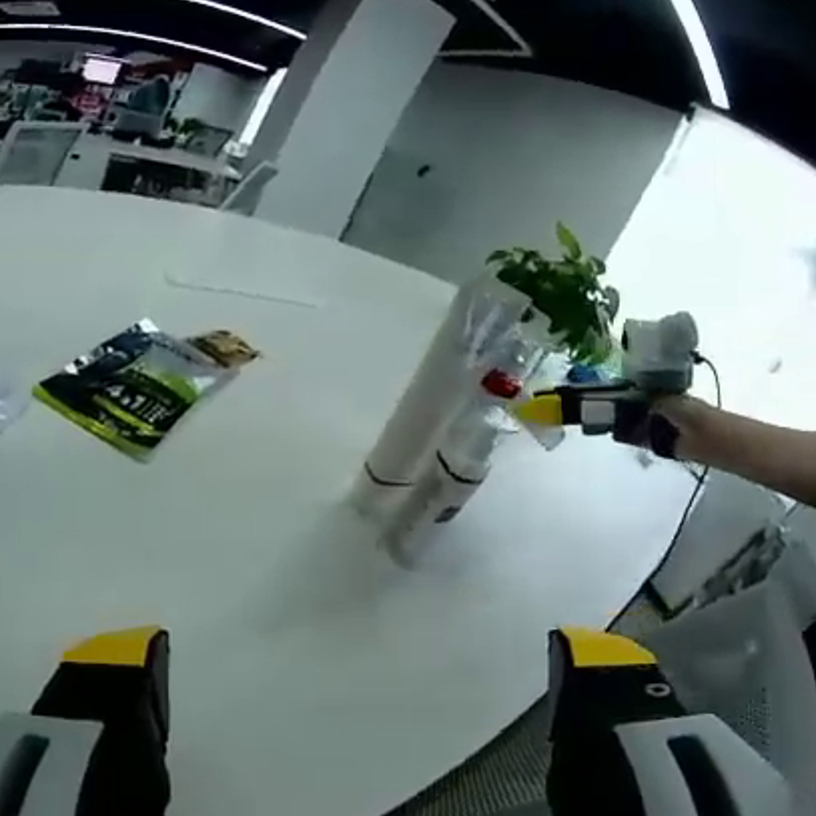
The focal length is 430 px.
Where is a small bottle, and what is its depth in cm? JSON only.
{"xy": [458, 472], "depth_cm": 24.8}
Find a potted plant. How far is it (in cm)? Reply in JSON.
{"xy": [564, 287], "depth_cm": 89.7}
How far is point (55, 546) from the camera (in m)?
0.181
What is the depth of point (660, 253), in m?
1.865
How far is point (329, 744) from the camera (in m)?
0.168
